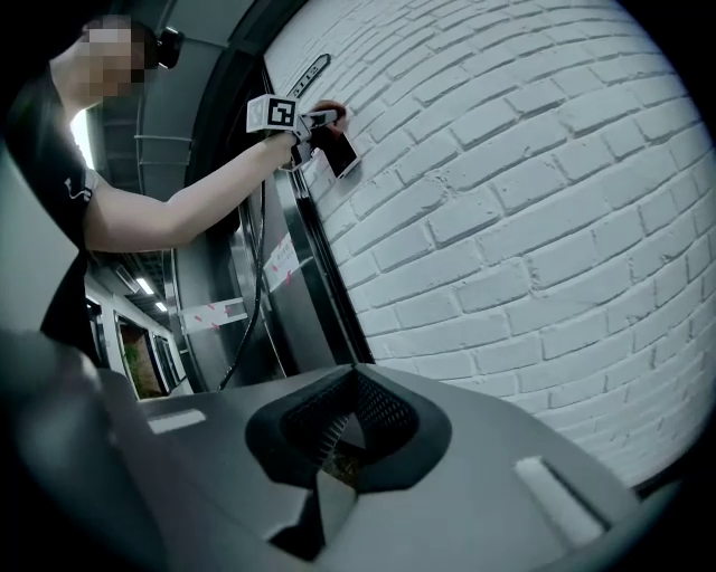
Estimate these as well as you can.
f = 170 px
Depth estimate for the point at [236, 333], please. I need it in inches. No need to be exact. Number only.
62
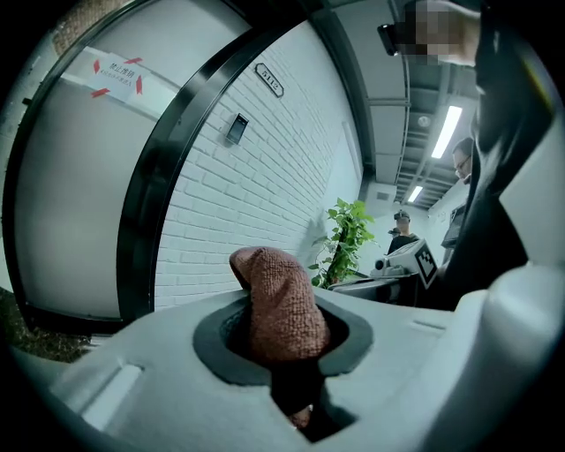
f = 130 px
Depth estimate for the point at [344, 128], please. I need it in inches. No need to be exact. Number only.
63
